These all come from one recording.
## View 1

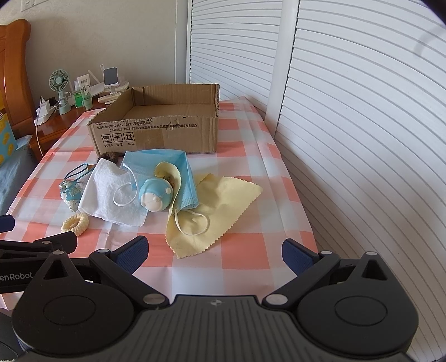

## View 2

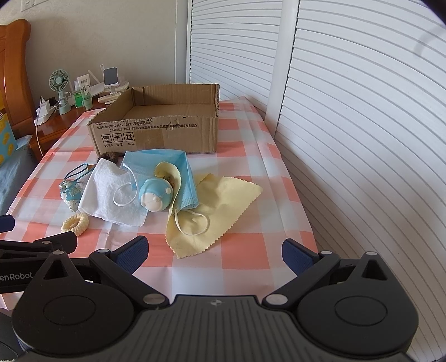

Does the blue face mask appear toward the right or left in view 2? left
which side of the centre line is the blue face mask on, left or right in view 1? left
